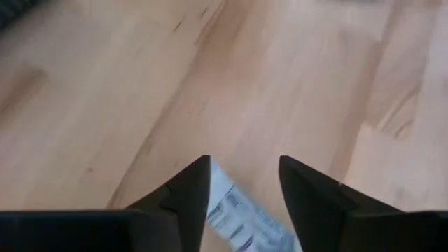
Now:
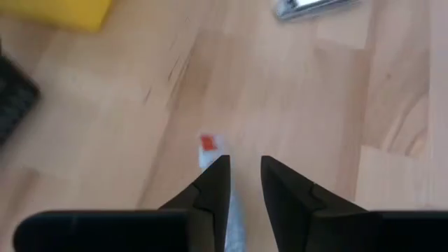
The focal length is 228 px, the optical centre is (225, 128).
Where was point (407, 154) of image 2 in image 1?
[395, 137]
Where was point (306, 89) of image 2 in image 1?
[326, 62]
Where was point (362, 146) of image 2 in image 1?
[363, 123]
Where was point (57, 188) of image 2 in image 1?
[65, 94]
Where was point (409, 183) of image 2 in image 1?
[393, 162]
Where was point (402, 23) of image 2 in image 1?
[412, 28]
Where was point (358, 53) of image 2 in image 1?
[373, 43]
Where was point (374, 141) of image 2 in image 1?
[373, 121]
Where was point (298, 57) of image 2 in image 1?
[325, 31]
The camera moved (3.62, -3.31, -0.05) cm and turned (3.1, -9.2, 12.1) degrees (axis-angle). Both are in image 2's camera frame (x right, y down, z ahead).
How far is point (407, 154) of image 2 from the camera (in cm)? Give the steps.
Match in image 1: (395, 137)
Lens distortion: small
With the camera's turn undone = (395, 137) rotated by (-3.1, 9.2, -12.1) degrees = (459, 106)
Shift in x = 459 - 407 = 52 px
Pixels from centre = 459 - 225 = 234 px
Depth = (focal length * move right - pixels from centre * move ahead) / shift = (228 * 3.62 - 234 * (-0.05)) / 52 = (825.36 - (-11.7)) / 52 = 837.06 / 52 = 16.1 cm
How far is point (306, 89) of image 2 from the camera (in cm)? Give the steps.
Match in image 1: (326, 62)
Lens distortion: small
With the camera's turn undone = (326, 62) rotated by (-3.1, 9.2, -12.1) degrees = (354, 45)
Shift in x = 354 - 306 = 48 px
Pixels from centre = 354 - 225 = 129 px
Depth = (focal length * move right - pixels from centre * move ahead) / shift = (228 * 3.62 - 129 * (-0.05)) / 48 = (825.36 - (-6.45)) / 48 = 831.81 / 48 = 17.3 cm
